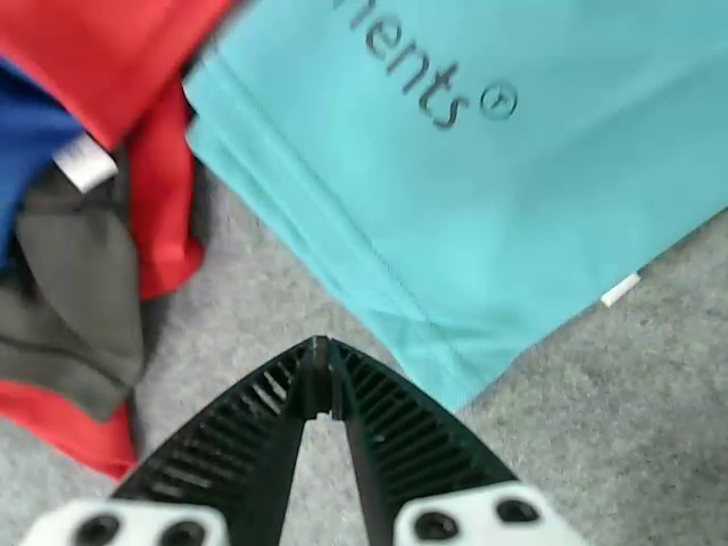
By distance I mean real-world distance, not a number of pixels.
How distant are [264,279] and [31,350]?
12.2 cm

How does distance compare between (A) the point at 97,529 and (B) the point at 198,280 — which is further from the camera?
(B) the point at 198,280

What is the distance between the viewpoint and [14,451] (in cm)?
28.0

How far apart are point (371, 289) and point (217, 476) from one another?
0.126 meters

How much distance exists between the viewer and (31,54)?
0.187 metres

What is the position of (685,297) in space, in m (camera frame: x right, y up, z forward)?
(0.111, -0.007, 0.178)

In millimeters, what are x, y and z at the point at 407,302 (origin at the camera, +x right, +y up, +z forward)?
(18, -10, 203)

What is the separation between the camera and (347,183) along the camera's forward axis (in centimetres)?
20.4

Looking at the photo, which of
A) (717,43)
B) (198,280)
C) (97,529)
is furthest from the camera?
(198,280)

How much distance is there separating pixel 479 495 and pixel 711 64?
164 mm

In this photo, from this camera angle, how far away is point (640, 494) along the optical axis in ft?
0.624

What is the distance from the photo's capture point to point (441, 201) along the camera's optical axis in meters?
0.195

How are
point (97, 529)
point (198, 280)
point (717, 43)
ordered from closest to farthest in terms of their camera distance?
point (97, 529) < point (717, 43) < point (198, 280)

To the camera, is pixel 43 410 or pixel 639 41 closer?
pixel 639 41

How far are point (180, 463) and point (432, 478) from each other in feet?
0.141

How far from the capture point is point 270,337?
222 mm

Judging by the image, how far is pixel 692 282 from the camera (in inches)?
6.95

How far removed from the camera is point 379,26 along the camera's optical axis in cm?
19.2

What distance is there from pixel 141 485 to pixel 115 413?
0.186 metres

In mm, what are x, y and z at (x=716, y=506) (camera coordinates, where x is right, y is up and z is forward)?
(127, -83, 184)

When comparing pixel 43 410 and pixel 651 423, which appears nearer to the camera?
pixel 651 423

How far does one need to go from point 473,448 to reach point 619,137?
132 mm

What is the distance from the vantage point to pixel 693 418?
0.183 meters
